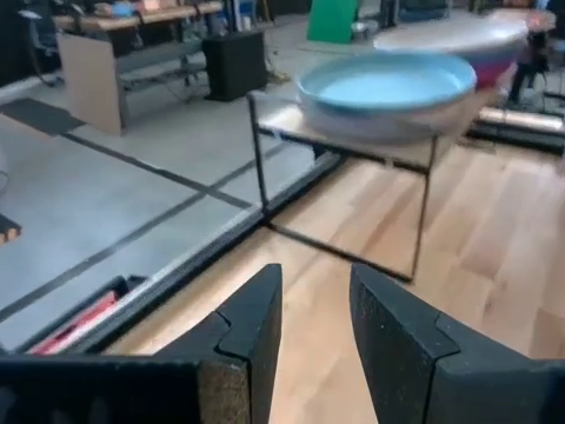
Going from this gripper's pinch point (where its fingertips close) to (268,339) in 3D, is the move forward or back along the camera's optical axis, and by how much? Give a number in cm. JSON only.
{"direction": "back", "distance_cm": 3.4}

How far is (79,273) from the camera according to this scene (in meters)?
1.79

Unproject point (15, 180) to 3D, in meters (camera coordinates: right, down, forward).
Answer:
(-1.864, -0.217, 2.658)

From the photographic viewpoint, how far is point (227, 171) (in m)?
2.59

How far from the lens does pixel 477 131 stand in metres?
0.71

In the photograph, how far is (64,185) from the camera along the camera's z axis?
255.9cm

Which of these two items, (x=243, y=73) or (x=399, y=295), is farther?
(x=243, y=73)

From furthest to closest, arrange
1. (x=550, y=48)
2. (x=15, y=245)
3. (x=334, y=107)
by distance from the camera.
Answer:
(x=15, y=245)
(x=550, y=48)
(x=334, y=107)

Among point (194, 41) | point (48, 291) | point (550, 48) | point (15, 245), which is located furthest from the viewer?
point (194, 41)

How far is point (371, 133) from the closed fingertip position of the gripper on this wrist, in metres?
0.26

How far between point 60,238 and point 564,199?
7.224ft

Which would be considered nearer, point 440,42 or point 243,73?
point 440,42

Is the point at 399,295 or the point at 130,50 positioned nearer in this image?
the point at 399,295

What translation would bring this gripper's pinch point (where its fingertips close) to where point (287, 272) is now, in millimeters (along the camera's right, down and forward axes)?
(-5, 50, 331)

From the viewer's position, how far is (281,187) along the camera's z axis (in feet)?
1.86

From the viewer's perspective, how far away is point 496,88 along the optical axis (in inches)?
19.35

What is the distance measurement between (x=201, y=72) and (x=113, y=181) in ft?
6.62

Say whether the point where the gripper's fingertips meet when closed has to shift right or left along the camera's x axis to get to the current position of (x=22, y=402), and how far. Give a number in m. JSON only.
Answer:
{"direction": "left", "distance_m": 0.036}

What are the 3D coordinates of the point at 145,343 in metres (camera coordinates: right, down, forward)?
(-0.132, 0.127, 0.366)

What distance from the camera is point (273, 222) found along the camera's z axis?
0.53 m

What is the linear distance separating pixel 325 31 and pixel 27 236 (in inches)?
176.63

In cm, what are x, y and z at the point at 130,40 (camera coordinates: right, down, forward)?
(-131.0, -147.1, 327.8)

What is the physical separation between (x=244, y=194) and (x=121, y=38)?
1984 millimetres

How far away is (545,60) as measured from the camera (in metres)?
0.49

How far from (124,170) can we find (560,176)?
2634mm

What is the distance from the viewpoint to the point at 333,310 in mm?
389

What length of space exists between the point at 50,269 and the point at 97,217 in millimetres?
445
